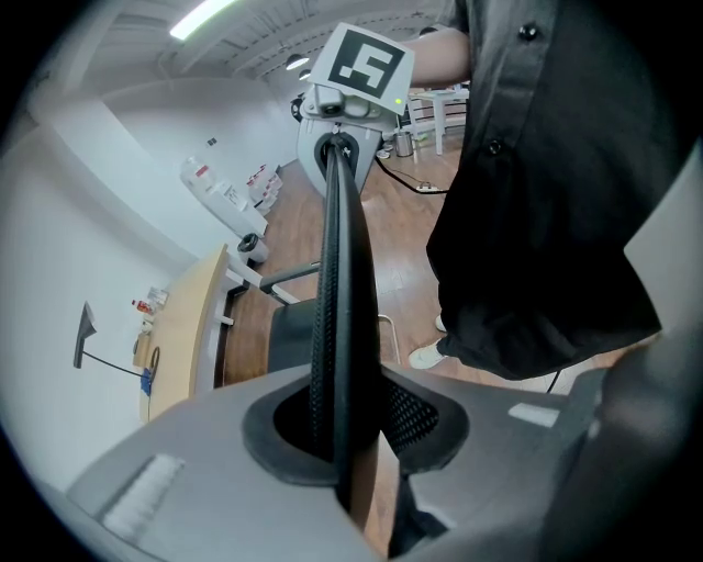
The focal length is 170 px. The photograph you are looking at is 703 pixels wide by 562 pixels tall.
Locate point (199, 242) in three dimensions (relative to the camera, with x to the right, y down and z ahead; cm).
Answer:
(-139.4, -34.6, 117.7)

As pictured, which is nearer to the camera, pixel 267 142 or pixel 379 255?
pixel 379 255

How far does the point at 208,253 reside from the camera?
49.56 inches

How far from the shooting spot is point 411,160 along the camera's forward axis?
5.856ft

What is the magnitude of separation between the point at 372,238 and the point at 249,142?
3574 mm

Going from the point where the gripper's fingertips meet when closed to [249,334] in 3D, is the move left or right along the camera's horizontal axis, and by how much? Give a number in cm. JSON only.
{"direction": "left", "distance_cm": 97.1}

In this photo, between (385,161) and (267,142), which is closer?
(385,161)

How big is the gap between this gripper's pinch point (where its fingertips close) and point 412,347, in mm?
920

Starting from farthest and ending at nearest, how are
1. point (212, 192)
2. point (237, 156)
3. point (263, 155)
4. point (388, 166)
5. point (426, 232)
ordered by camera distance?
point (263, 155) → point (237, 156) → point (388, 166) → point (212, 192) → point (426, 232)

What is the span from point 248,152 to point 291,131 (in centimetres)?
170.8

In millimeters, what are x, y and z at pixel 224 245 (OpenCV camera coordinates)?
(-616, -167, 679)

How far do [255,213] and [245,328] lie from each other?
1.518m

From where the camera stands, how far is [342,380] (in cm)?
6.6

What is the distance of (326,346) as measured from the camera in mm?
68

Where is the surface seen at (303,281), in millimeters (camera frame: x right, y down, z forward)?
(-417, 17, 1412)

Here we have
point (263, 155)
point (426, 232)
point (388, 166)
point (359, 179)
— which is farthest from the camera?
point (263, 155)

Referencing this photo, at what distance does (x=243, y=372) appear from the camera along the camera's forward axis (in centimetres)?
121.4

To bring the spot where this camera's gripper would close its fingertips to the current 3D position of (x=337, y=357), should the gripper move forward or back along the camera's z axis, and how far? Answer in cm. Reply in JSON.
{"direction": "back", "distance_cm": 4.3}

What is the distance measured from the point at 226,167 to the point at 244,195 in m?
0.546

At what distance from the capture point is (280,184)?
283.7cm

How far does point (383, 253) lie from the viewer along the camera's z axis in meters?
1.259

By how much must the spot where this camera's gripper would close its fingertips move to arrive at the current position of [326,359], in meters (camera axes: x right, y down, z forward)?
(-0.019, -0.019, -0.043)

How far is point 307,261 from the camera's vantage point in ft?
4.985

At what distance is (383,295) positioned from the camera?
1098 mm

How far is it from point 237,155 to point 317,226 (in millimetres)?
2341

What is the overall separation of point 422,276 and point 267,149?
454.5 centimetres

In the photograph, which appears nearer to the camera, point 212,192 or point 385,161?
point 212,192
